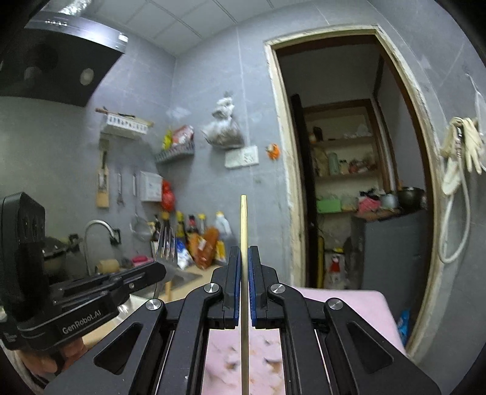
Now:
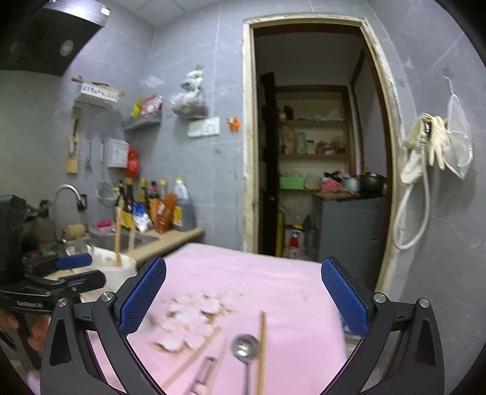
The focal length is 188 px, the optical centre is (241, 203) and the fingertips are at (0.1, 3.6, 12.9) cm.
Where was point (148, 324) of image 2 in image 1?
[207, 377]
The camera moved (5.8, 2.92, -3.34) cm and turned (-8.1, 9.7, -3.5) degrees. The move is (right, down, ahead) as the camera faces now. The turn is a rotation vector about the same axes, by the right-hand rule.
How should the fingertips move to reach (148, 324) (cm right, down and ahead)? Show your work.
Match in image 1: (207, 377)
Lens distortion: too large to triangulate
Depth ≈ 24.2 cm
Right of the camera ≈ -15.8 cm
Down from the camera ≈ 20.7 cm
Offset = (right, down, depth) - fingertips = (-15.8, 20.7, 24.2) - (0.1, 3.6, 12.9) = (-15.9, 17.1, 11.3) cm
If I closed now, would that point be between the fingertips? no
